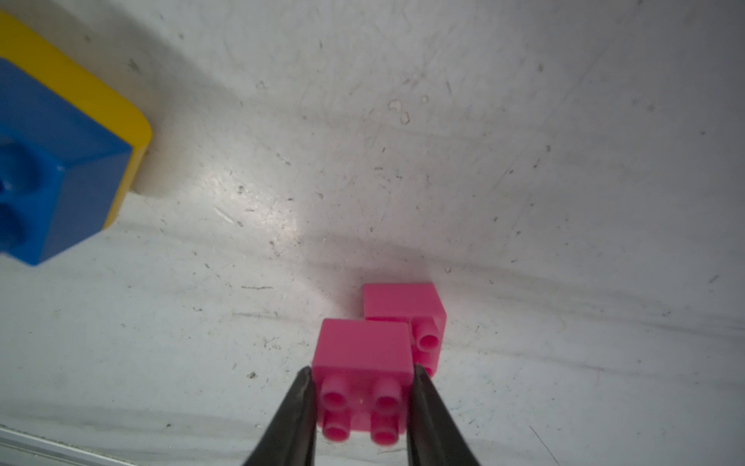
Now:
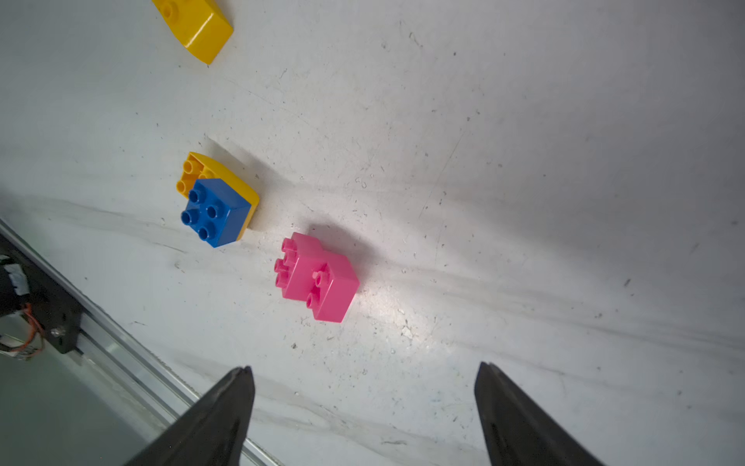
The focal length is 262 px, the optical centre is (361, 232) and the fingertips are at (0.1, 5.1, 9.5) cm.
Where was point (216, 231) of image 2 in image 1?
[25, 226]
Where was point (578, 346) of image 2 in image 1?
[630, 344]
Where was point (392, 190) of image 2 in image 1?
[459, 134]
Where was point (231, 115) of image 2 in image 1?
out of view
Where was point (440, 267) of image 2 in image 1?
[504, 264]
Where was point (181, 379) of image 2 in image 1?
[38, 436]
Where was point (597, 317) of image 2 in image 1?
[664, 315]
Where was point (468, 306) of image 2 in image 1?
[526, 312]
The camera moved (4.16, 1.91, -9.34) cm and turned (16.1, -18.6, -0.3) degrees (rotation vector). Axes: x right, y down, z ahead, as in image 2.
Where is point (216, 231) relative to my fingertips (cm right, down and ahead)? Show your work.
Match in image 1: (25, 226)
Lens distortion: small
Without the rotation = (25, 226) rotated by (-16.1, 18.6, 0.3) degrees = (182, 292)
Disparity in y = 292 - 231 = 61 px
Pixels from centre = 292 - 232 = 60 px
Depth = (focal length * move down - pixels from centre * move ahead) / disparity = (262 * 1.91 - 60 * (-9.34)) / 61 = (500.42 - (-560.4)) / 61 = 1060.82 / 61 = 17.4 cm
Right of the camera = (x - centre x) * depth / focal length = (216 - 361) * 17.4 / 262 = -9.6 cm
Down from the camera = (y - centre y) * depth / focal length = (231 - 232) * 17.4 / 262 = -0.1 cm
From the fingertips = (right, down, depth) - fingertips = (-9.6, -0.1, 17.4) - (0.1, 5.1, 9.5) = (-9.7, -5.2, 7.9) cm
Between the fingers? no
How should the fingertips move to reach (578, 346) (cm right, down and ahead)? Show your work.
Match in image 1: (630, 344)
Lens distortion: small
Without the rotation = (630, 344) rotated by (-16.1, 18.6, 0.3) degrees = (1068, 591)
Disparity in x = 1068 - 578 = 490 px
Pixels from centre = 1068 - 361 = 707 px
Depth = (focal length * move right - pixels from centre * move ahead) / disparity = (262 * 4.16 - 707 * (-9.34)) / 490 = (1089.92 - (-6603.38)) / 490 = 7693.3 / 490 = 15.7 cm
Right of the camera ~ 13.1 cm
Down from the camera ~ 6.4 cm
From the fingertips = (right, down, depth) - fingertips = (13.1, 6.4, 15.7) - (0.1, 5.1, 9.5) = (13.0, 1.3, 6.2) cm
Between the fingers? no
